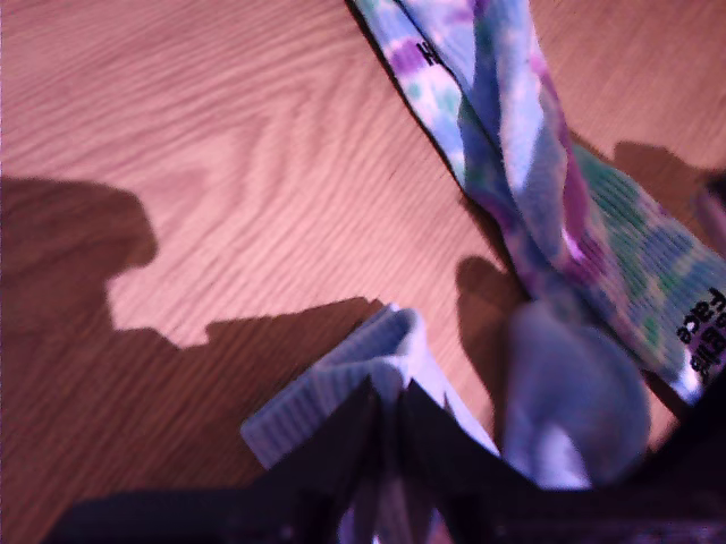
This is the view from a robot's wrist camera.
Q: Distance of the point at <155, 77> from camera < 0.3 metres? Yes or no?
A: Yes.
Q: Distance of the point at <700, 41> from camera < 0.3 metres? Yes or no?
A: No.
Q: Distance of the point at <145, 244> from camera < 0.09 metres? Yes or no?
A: No.
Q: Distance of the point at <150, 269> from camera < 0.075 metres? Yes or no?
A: No.
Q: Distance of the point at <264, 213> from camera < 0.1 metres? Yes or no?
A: No.
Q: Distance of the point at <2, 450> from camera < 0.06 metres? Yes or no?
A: No.
